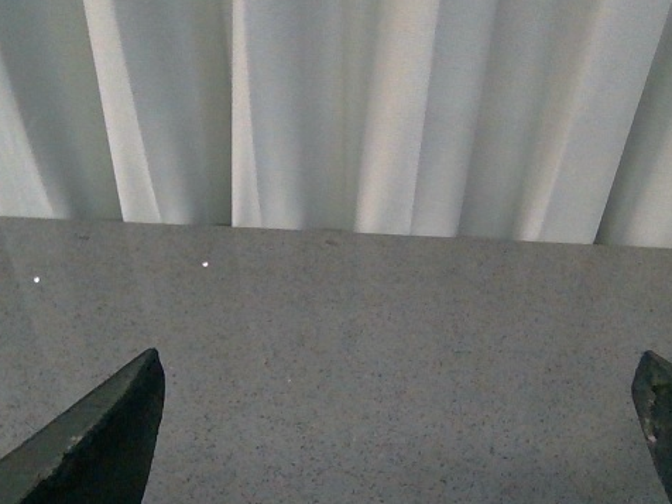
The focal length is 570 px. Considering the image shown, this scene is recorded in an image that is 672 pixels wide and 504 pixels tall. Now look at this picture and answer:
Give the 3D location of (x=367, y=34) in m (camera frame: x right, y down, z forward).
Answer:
(0.033, -0.224, 0.578)

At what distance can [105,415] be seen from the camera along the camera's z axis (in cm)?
7.9

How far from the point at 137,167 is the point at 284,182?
0.550 feet

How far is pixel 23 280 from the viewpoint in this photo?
23.26 inches

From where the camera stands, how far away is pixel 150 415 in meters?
0.093

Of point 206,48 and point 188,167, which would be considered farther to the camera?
point 188,167

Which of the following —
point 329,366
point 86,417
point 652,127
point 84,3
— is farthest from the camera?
point 652,127

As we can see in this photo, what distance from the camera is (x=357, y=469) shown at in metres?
0.392

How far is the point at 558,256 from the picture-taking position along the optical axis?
650 mm

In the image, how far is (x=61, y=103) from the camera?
637mm

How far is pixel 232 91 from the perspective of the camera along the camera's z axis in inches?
23.00

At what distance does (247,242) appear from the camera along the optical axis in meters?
0.670

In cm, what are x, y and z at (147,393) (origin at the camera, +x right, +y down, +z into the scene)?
(-3.1, 2.3, 9.1)

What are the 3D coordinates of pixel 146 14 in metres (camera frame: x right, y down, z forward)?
(-0.186, -0.232, 0.550)

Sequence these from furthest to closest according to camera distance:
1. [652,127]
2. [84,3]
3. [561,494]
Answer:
[652,127] > [84,3] > [561,494]

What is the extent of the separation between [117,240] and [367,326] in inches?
12.98

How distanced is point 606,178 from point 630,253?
100mm

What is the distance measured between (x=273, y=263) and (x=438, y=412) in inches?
10.53

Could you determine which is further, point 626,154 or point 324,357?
point 626,154

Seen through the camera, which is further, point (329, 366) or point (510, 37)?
point (510, 37)

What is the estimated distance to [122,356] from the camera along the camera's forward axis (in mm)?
491

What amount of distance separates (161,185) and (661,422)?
0.630 metres

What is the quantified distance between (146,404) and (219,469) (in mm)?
330
